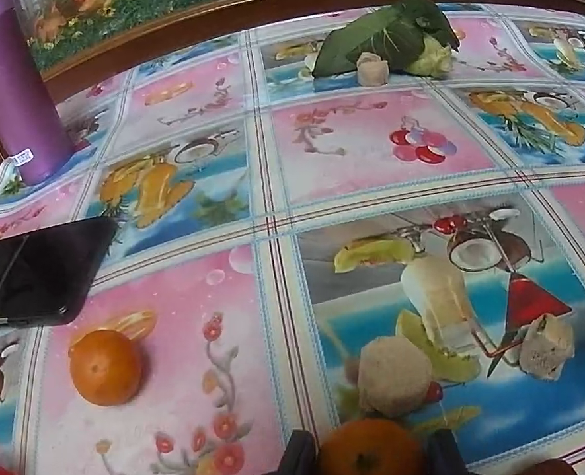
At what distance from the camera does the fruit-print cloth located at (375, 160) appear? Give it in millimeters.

241 millimeters

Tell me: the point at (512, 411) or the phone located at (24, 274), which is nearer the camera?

the point at (512, 411)

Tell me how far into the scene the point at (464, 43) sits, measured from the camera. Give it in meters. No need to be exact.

0.38 meters

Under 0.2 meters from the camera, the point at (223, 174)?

nope

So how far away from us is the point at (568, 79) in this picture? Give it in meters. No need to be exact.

0.32 meters

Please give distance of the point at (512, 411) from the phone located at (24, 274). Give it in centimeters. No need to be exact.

28 centimeters

